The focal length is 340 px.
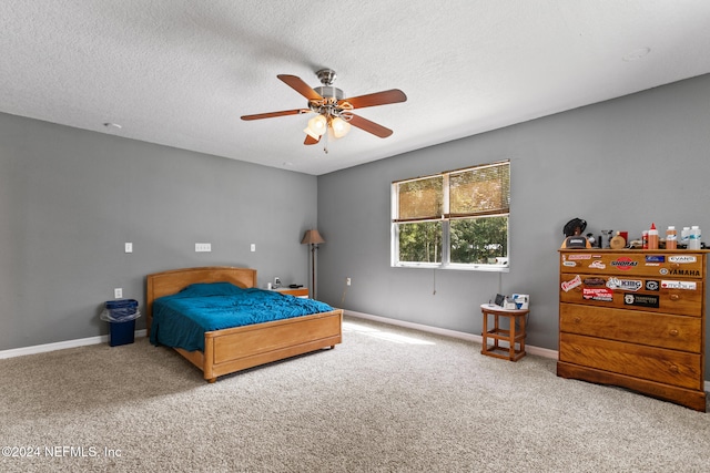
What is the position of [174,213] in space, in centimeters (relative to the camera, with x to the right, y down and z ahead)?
(-249, -32, 476)

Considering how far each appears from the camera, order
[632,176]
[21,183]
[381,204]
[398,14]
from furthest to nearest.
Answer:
[381,204] > [21,183] > [632,176] > [398,14]

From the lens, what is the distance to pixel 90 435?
83.1 inches

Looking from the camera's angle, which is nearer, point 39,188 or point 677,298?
point 677,298

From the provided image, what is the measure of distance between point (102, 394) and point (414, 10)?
11.5 feet

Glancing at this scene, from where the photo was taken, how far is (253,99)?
3.21m

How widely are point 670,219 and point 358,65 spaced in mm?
2907

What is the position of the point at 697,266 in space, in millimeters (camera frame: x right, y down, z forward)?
(2478, 217, 2494)

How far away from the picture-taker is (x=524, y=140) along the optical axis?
3.82 m

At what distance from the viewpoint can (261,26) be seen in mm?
2174

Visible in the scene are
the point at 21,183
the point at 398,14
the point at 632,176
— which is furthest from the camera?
the point at 21,183

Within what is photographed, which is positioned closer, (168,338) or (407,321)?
(168,338)

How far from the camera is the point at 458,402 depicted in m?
2.59

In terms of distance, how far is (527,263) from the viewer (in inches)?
149

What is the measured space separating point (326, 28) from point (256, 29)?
0.45 metres

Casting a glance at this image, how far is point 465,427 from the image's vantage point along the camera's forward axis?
2.24 metres

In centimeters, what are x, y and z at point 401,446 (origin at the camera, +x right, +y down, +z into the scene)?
(27, 124, 202)

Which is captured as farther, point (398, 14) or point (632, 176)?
point (632, 176)

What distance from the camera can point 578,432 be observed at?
218 cm

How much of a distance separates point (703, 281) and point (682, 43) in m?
1.68

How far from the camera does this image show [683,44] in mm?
2371

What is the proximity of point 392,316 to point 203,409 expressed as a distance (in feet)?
10.3

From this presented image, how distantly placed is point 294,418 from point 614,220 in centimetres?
326
